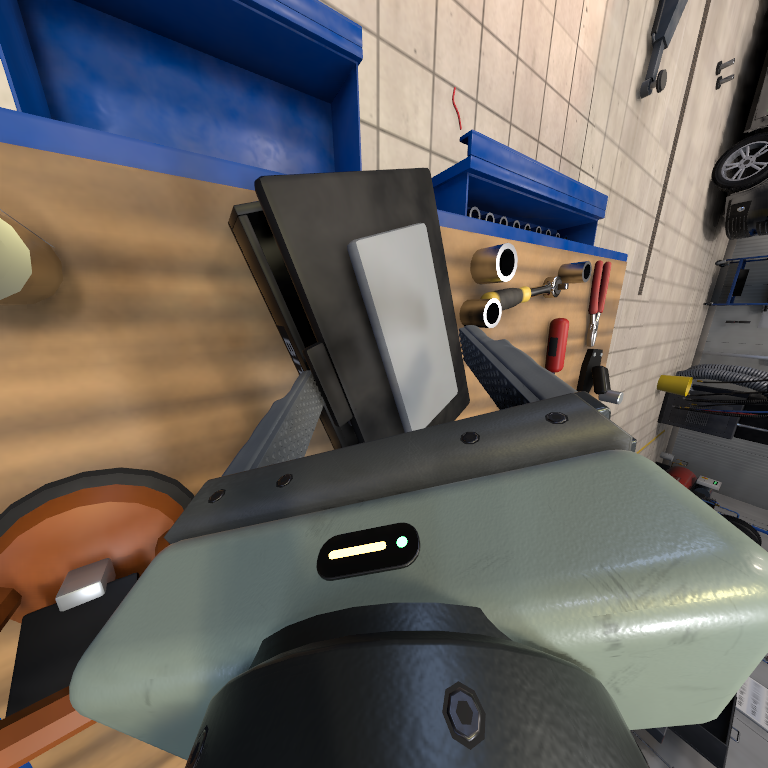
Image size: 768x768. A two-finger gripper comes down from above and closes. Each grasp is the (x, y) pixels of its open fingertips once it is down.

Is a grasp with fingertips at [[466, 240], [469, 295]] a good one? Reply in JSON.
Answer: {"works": false, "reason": "slips"}

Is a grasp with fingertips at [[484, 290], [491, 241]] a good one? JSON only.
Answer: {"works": true}

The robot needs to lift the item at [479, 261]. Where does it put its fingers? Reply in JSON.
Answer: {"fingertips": [[486, 238], [487, 291]]}

